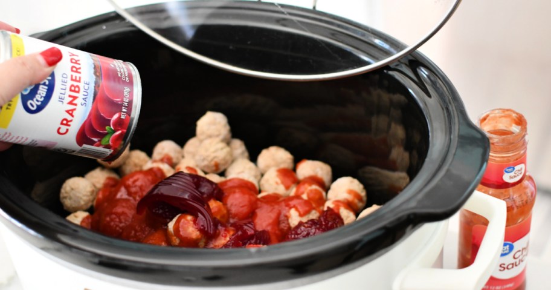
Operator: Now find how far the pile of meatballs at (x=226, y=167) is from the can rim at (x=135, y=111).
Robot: 194 mm
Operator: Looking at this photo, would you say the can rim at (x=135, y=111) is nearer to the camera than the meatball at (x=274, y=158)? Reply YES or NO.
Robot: YES
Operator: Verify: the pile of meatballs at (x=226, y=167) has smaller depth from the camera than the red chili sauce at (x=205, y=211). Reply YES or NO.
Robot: NO
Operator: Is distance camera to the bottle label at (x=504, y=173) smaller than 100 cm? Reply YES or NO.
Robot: YES
